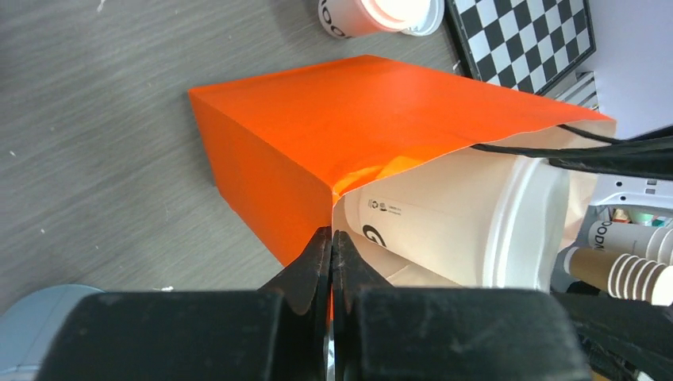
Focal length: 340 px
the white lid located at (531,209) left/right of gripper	right
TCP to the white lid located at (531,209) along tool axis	17 millimetres
